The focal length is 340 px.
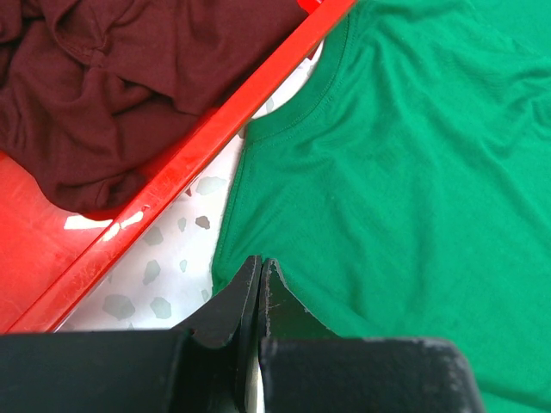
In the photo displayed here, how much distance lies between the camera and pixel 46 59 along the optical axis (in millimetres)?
203

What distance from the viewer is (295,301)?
0.311 ft

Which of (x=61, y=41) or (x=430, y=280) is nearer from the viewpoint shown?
(x=61, y=41)

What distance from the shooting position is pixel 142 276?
0.726 ft

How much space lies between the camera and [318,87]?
0.886 ft

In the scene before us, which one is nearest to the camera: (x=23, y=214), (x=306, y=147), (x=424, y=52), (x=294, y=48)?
(x=294, y=48)

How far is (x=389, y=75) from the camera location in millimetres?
283

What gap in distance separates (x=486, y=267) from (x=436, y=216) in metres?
0.062

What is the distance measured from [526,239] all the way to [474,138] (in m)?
0.099

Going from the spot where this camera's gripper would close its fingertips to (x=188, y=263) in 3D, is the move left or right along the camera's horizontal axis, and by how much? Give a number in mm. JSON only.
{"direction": "left", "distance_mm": 55}

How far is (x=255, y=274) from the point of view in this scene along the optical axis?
11.8 centimetres

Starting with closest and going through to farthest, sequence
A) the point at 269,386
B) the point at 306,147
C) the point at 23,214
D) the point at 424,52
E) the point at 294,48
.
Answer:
the point at 269,386 < the point at 294,48 < the point at 23,214 < the point at 306,147 < the point at 424,52

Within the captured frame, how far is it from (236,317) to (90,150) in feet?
0.529

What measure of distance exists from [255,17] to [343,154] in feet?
0.383

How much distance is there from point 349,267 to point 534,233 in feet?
0.593

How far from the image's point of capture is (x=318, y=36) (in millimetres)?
191

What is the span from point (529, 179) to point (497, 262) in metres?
0.088

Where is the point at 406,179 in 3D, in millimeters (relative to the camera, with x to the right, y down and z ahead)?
(103, -24, 273)

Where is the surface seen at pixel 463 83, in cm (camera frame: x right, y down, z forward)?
(16.5, -11.4, 30.1)

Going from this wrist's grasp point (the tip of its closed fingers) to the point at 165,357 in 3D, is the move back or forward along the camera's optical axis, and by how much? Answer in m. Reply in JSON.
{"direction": "back", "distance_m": 0.116}

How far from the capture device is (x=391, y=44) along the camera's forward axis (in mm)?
290

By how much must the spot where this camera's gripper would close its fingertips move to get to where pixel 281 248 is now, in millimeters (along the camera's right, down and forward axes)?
(9, 4, 95)

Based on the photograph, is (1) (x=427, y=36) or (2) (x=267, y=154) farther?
(1) (x=427, y=36)

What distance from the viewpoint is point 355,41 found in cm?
28.3

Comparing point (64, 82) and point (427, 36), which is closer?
point (64, 82)

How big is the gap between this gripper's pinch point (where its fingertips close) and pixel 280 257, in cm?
9.5

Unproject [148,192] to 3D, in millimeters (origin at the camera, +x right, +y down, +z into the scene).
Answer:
(-62, -8, 155)
